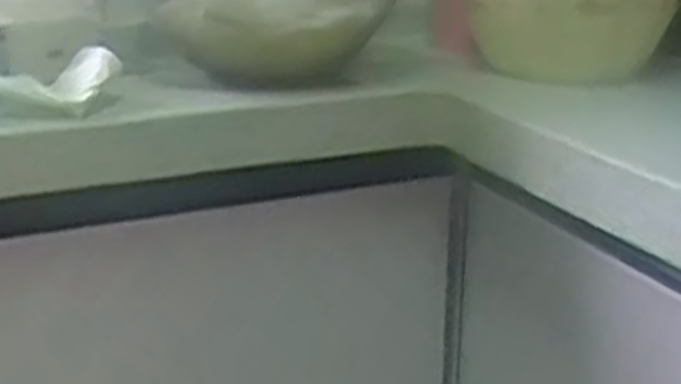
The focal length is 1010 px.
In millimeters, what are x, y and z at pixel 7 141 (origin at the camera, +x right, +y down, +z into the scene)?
(-234, -36, 706)

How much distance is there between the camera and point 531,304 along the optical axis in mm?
845

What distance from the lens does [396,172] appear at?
0.837 m

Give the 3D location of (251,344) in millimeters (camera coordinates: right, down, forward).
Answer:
(-87, 148, 987)

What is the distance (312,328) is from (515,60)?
1.041ft

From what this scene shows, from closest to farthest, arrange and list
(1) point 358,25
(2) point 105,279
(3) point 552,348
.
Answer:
(1) point 358,25 < (3) point 552,348 < (2) point 105,279

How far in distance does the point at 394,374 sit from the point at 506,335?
0.483ft

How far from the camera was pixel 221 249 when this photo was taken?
91.3 cm

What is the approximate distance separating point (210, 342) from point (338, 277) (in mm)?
148

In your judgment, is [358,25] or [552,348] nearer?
[358,25]

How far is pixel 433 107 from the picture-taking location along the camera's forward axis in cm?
78.3

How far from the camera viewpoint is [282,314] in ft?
3.184

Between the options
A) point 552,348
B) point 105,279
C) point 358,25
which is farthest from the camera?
point 105,279

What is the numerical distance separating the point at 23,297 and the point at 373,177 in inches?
13.88

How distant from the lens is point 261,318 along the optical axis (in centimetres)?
97.3

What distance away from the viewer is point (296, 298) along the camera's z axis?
0.956 meters

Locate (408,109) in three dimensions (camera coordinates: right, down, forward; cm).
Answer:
(5.2, -6.3, 78.1)

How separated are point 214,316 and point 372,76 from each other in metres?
0.279

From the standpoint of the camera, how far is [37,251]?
89.7cm

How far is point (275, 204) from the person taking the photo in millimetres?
870

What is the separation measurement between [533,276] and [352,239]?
0.169 m

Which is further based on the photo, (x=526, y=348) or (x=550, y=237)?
(x=526, y=348)

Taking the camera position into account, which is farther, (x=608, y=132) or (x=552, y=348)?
(x=608, y=132)
